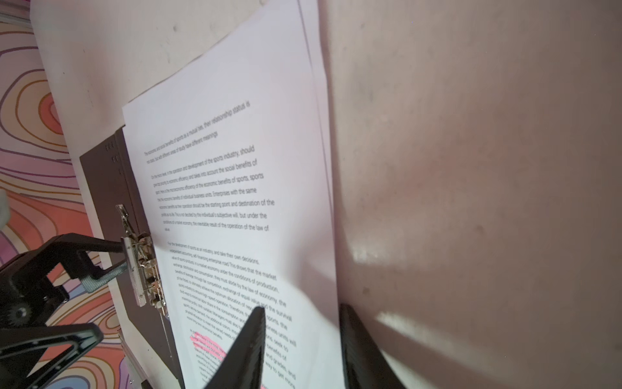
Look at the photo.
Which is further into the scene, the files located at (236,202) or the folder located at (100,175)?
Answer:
the folder
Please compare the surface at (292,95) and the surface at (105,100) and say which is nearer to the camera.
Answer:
the surface at (292,95)
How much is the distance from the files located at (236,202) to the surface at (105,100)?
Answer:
23.7 centimetres
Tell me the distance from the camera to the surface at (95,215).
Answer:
44.4 centimetres
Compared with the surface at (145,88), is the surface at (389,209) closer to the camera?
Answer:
yep
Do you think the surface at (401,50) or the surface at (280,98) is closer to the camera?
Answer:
the surface at (401,50)
